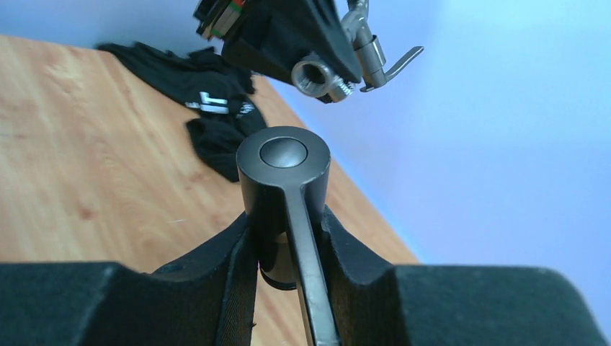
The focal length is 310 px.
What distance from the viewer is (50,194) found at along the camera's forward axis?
0.354 m

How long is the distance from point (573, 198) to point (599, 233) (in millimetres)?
72

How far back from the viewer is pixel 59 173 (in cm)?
37.7

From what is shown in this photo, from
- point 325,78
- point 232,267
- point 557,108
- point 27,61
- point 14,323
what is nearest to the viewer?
point 14,323

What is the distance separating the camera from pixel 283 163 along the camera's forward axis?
9.9 cm

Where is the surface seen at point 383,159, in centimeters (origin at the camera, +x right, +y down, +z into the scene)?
(20.1, -2.8, 76.9)

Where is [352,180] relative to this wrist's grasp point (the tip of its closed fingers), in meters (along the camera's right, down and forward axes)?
(0.137, 0.005, 0.661)

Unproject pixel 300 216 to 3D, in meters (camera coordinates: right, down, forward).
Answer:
(-0.001, 0.013, 0.090)

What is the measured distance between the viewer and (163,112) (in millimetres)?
565

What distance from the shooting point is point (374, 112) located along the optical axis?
0.769m

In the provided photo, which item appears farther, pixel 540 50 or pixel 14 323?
pixel 540 50

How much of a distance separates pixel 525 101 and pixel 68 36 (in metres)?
0.867

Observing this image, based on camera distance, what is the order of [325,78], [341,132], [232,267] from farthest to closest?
[341,132], [325,78], [232,267]

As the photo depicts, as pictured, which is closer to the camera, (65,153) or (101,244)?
(101,244)

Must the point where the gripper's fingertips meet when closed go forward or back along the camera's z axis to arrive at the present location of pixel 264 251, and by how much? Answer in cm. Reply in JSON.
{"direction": "back", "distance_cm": 3.2}

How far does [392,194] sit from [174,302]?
76.1cm

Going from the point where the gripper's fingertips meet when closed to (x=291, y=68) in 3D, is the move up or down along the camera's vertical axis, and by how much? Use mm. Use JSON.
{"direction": "up", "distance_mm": 86}

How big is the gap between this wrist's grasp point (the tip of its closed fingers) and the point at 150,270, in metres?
0.289

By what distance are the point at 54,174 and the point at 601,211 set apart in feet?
2.813

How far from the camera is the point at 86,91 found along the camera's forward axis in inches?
19.44

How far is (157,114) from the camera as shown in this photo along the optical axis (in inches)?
21.68

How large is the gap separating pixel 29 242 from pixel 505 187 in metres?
0.762

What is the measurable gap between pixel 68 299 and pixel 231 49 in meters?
0.183

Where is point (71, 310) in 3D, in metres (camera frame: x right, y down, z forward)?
(-0.024, 0.014, 0.031)

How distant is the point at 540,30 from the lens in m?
0.564

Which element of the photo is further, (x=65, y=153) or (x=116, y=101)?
(x=116, y=101)

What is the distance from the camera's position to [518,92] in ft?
1.955
